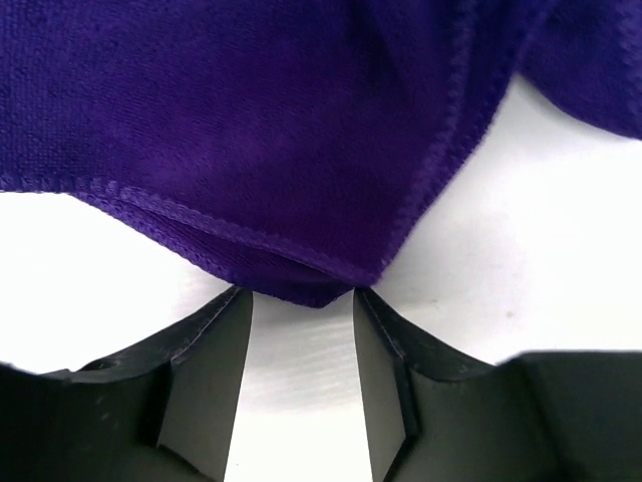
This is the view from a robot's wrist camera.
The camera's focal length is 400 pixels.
the depth at the spot at column 105, row 124?
11.3 cm.
Can you tell me which is farther away, the spot at column 139, row 355 or the spot at column 272, row 160?
The spot at column 272, row 160.
How far off is the spot at column 357, row 405 from the spot at column 139, row 355?
15.1 cm.
Using depth, how far is the spot at column 272, row 160 from the spot at column 580, row 255?
15.9 cm.
what is distance of the spot at column 47, row 189 to the camera
11.3 cm.
Quick one: depth of the spot at column 580, row 255?
18.9 cm.
How far does the camera sit from the spot at column 357, row 405?
20.5 cm.
I'd like the distance from the camera to the spot at column 274, row 78.
11.5 cm.
